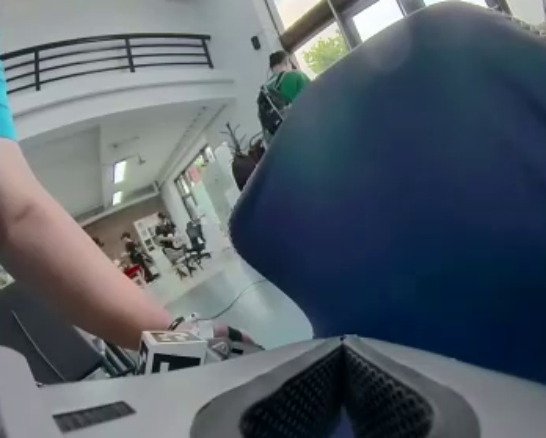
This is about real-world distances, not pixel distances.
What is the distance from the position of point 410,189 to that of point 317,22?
333.7 centimetres

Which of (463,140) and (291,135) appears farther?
(291,135)

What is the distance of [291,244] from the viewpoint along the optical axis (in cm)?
30.2

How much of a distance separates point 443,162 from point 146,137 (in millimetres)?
5144

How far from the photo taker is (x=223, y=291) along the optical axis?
2456 millimetres

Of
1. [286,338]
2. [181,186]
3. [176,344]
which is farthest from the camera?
[181,186]

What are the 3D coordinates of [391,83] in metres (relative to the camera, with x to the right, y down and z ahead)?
(0.090, -0.113, 0.161)

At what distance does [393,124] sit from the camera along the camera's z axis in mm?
161

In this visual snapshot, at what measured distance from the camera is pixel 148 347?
223 millimetres

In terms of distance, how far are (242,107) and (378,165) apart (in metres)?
3.86

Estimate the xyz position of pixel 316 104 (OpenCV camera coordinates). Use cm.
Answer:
(4.4, -13.2, 25.5)

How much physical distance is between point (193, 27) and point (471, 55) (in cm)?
487.0

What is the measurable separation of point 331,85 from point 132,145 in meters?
5.11

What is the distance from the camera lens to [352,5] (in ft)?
6.77

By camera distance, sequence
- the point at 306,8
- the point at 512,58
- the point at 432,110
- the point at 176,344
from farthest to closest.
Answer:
the point at 306,8, the point at 176,344, the point at 432,110, the point at 512,58

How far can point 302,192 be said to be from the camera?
273 mm

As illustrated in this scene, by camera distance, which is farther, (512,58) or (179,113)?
(179,113)

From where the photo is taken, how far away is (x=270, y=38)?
283.3 centimetres

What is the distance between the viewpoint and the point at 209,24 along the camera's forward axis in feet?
11.43

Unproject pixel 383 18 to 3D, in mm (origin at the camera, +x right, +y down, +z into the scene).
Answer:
(1032, -2210, 1912)

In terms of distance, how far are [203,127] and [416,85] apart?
4942mm

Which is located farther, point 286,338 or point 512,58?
point 286,338

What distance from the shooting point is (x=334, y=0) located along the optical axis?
2.17m
